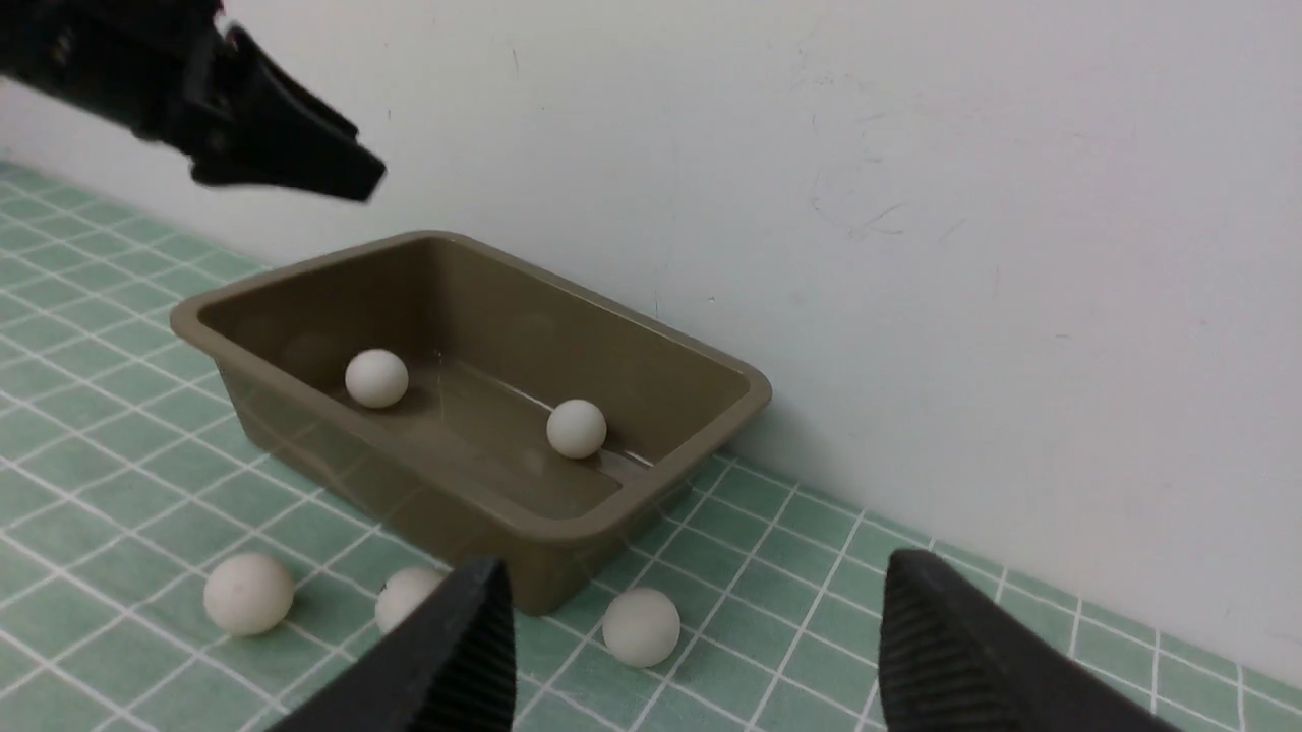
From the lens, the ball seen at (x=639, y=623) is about 40.5 centimeters away.
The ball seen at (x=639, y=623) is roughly 3.4 centimeters across.
